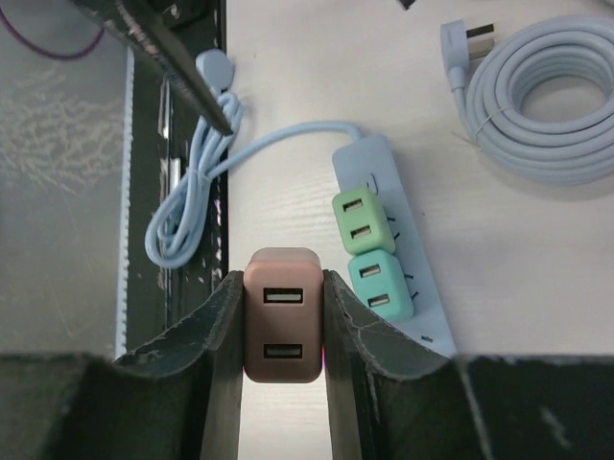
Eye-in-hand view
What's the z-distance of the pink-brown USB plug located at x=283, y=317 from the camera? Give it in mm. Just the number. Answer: 128
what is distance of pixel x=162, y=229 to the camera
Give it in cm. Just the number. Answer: 37
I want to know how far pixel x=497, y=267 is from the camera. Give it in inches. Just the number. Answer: 11
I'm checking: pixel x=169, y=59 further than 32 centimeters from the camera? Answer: no
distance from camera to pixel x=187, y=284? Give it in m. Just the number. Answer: 0.38
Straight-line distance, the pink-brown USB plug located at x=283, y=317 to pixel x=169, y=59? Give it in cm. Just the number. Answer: 11
